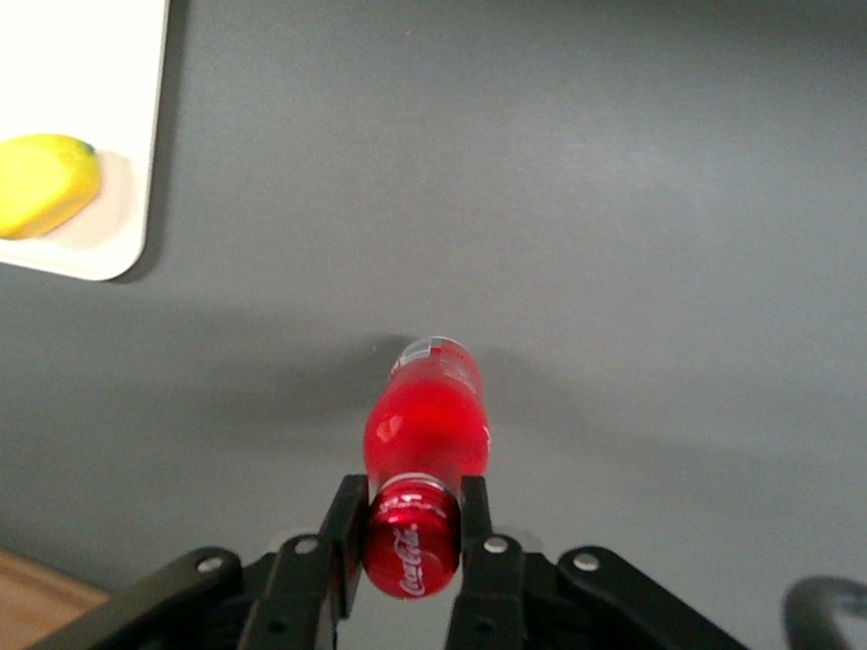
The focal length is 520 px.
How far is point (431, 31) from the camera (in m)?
0.337
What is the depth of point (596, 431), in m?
0.399
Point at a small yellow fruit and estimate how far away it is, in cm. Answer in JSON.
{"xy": [49, 172], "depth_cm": 30.8}
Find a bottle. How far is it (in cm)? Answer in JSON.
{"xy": [426, 432], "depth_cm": 18.0}
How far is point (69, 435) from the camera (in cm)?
38.7
